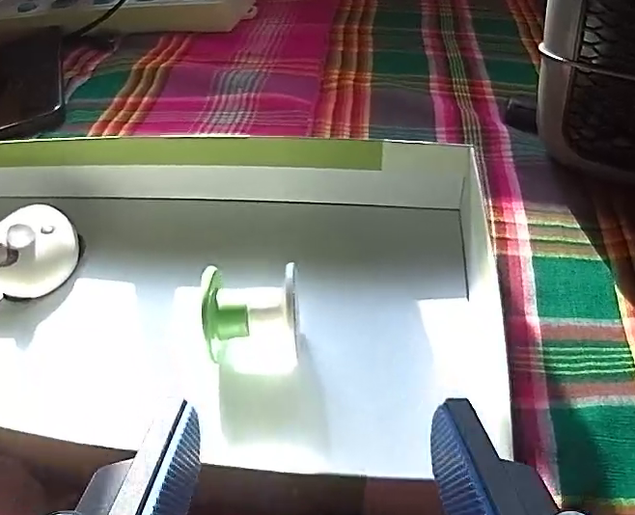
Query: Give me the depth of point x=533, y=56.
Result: About 0.384 metres.
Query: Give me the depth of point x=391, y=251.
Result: About 0.242 metres.
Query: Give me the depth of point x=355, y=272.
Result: About 0.235 metres.
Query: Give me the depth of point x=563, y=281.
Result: About 0.231 metres.
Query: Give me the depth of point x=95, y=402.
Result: About 0.195 metres.
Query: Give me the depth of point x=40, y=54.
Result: About 0.394 metres.
